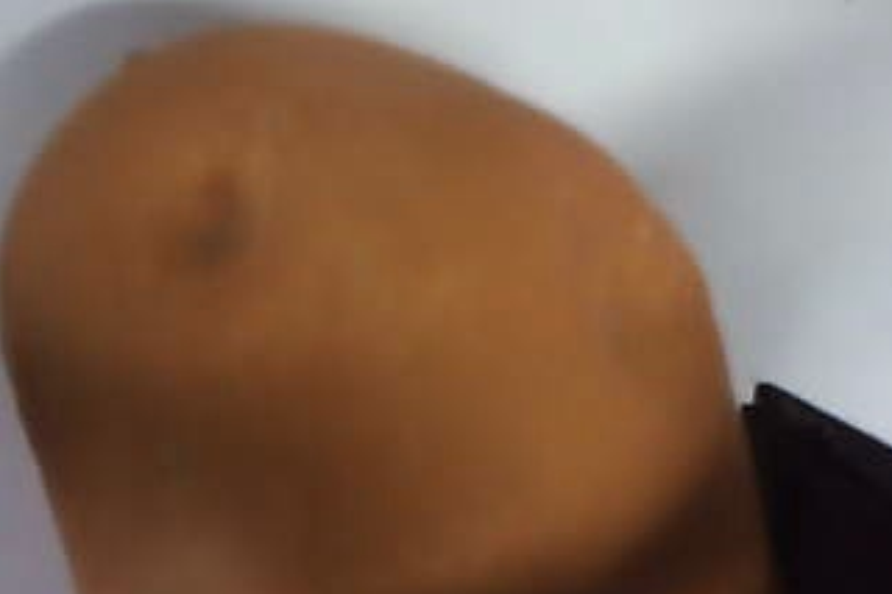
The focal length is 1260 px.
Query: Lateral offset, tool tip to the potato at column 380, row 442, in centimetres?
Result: Right by 0.4 cm
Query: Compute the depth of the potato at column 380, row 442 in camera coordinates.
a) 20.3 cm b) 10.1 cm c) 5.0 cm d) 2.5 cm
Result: b)
